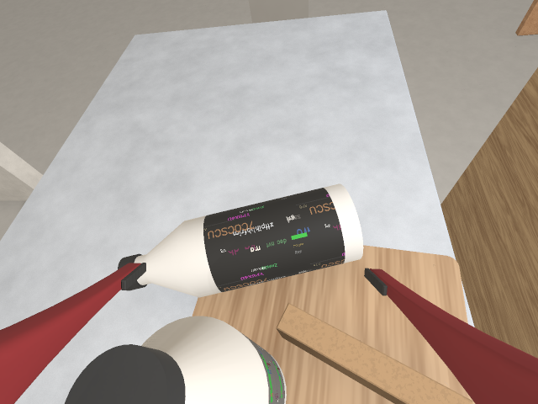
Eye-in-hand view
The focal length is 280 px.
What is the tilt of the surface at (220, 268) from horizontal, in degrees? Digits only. 49
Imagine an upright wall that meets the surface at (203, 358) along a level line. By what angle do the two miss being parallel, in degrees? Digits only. 30
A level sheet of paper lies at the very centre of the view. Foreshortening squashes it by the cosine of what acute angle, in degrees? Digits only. 34
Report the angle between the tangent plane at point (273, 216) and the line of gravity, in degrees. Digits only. 86
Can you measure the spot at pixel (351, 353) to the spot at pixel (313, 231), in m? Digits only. 0.086
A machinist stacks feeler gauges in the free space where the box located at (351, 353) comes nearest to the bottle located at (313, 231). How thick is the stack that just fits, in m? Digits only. 0.026
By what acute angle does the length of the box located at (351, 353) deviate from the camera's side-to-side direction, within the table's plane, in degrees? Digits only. 29
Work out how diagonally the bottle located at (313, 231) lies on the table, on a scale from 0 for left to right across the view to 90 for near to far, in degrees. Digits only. 11
